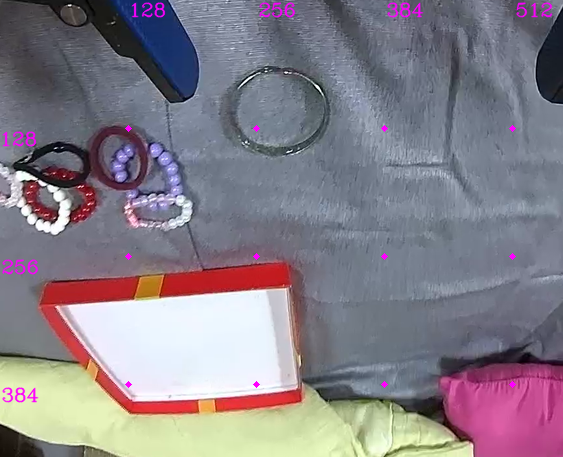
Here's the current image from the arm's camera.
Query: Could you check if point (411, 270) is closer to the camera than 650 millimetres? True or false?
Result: True.
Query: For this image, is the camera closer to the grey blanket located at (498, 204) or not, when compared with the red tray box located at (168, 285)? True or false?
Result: True.
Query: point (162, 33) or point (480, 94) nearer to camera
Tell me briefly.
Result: Of the two, point (162, 33) and point (480, 94), the one nearest the camera is point (162, 33).
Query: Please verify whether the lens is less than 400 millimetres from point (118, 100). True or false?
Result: True.
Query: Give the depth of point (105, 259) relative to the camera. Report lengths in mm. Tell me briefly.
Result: The z-distance from the camera to point (105, 259) is 349 millimetres.
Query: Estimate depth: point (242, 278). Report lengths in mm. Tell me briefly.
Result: Seen from the camera, point (242, 278) lies at a depth of 356 millimetres.
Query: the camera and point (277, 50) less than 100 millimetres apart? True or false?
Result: False.
